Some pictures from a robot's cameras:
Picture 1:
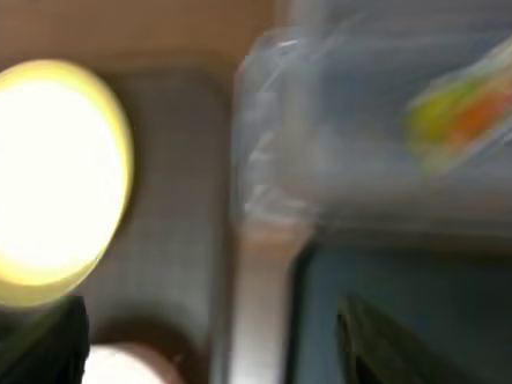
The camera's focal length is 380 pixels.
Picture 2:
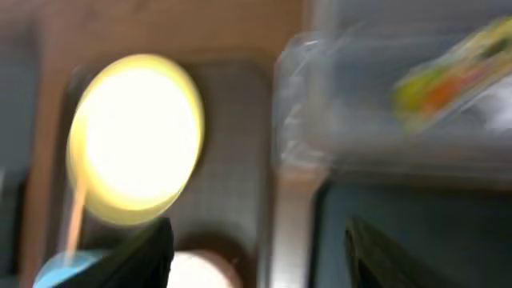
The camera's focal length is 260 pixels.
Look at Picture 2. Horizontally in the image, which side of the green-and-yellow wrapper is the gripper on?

left

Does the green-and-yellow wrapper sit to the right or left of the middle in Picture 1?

right

